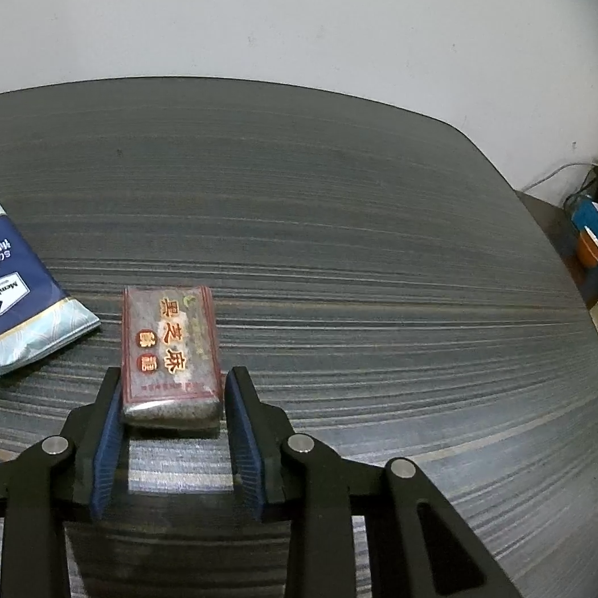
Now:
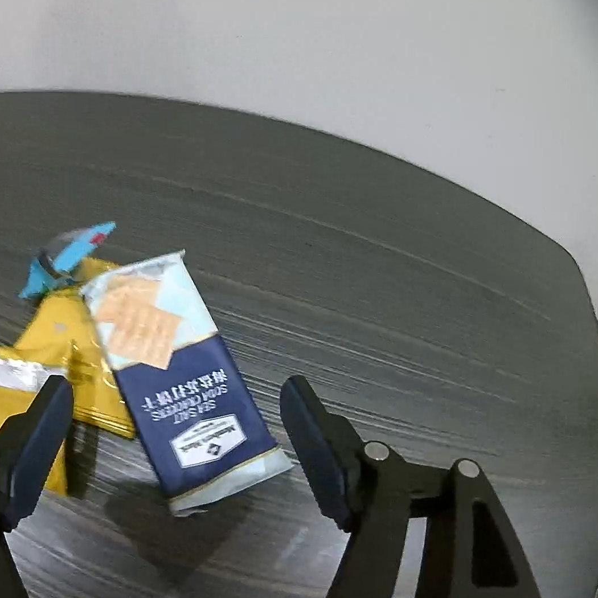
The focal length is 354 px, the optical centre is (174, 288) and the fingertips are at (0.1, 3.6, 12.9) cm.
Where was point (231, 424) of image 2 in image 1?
[14, 281]
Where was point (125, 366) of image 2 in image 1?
out of view
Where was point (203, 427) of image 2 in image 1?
out of view
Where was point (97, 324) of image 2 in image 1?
out of view
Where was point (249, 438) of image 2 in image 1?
[34, 291]
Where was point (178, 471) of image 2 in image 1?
out of view
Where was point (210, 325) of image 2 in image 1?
out of view
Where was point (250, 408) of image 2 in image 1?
[36, 265]
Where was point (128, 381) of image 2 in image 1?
out of view
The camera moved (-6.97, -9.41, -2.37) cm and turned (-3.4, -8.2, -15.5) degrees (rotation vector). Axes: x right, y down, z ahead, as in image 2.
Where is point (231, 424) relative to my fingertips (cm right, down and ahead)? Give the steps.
Match in image 1: (14, 281)
Lens distortion: small
With the camera's turn undone = (14, 281) rotated by (3.4, 8.2, 15.5) degrees = (80, 227)
Parallax in y = 227 - 424 = -197 px
Pixels from centre = 227 - 288 = -61 px
Depth = (focal length * move down - pixels from centre * move ahead) / parallax = (354 * (-9.41) - (-61) * (-2.37)) / (-197) = (-3331.14 - 144.57) / (-197) = -3475.71 / (-197) = 17.6 cm
Right of the camera: about 3.1 cm
Down from the camera: about 7.2 cm
Offset = (right, down, depth) - fingertips = (3.1, 7.2, 17.6) - (0.1, 3.6, 12.9) = (3.0, 3.6, 4.7) cm
Would closing now pinch that exact spot? no
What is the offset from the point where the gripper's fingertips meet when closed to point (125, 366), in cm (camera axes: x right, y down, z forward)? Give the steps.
Match in image 1: out of view, so can't triangulate
Depth: about 18.4 cm
Right of the camera = (x - centre x) * depth / focal length = (125 - 174) * 18.4 / 354 = -2.5 cm
Down from the camera = (y - centre y) * depth / focal length = (366 - 288) * 18.4 / 354 = 4.1 cm
Offset = (right, down, depth) - fingertips = (-2.5, 4.1, 18.4) - (0.1, 3.6, 12.9) = (-2.6, 0.5, 5.5) cm
Would closing now pinch that exact spot? no
